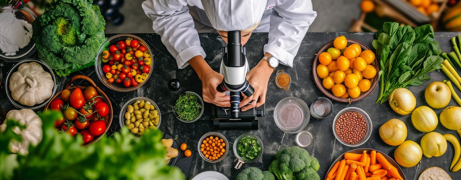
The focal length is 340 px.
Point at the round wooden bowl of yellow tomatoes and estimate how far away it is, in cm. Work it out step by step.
Position in the image: (345, 70)
Edges: (315, 56), (376, 84)
Size in the image = sqrt((376 - 315)^2 + (84 - 56)^2) = 67 px
Real size ≈ 24.0 cm
Depth = focal length * real size / size in the image = 340 * 24.0 / 67 = 121.8 cm
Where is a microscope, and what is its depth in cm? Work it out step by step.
Position in the image: (235, 89)
Edges: (233, 31), (237, 129)
Size in the image = sqrt((237 - 233)^2 + (129 - 31)^2) = 98 px
Real size ≈ 27.7 cm
Depth = focal length * real size / size in the image = 340 * 27.7 / 98 = 96.1 cm
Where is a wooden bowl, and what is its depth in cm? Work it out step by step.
Position in the image: (99, 92)
Edges: (69, 81), (109, 126)
Size in the image = sqrt((109 - 69)^2 + (126 - 81)^2) = 60 px
Real size ≈ 21.1 cm
Depth = focal length * real size / size in the image = 340 * 21.1 / 60 = 119.6 cm
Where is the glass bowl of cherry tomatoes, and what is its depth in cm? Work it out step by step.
Position in the image: (124, 62)
Edges: (107, 87), (140, 37)
Size in the image = sqrt((140 - 107)^2 + (87 - 37)^2) = 60 px
Real size ≈ 21.3 cm
Depth = focal length * real size / size in the image = 340 * 21.3 / 60 = 120.7 cm
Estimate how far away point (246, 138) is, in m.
1.206
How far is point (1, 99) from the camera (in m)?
1.216
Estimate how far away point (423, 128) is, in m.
1.205
